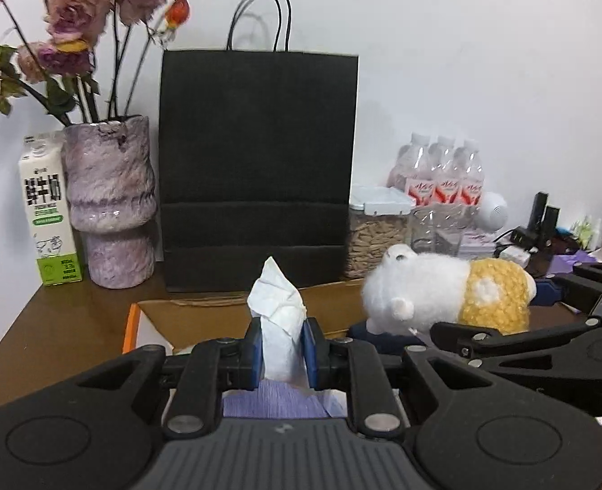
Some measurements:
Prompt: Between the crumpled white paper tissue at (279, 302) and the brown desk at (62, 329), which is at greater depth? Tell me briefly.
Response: The brown desk is the more distant one.

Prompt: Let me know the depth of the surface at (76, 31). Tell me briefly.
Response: I'd estimate 22.8 cm.

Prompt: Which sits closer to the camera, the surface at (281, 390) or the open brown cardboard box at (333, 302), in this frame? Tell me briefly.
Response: The surface at (281, 390) is closer.

